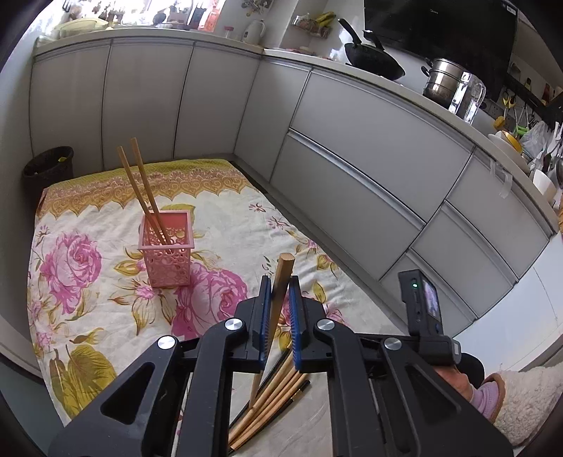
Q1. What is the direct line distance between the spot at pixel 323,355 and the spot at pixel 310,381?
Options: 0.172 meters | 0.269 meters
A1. 0.269 meters

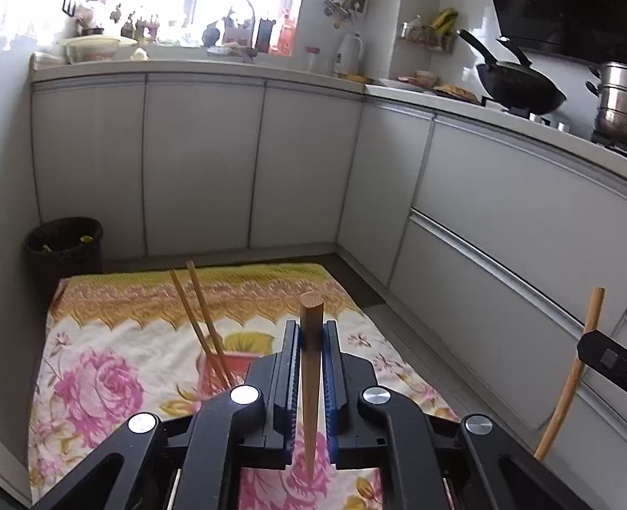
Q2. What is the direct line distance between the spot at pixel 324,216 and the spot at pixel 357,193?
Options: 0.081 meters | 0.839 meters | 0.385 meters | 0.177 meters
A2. 0.177 meters

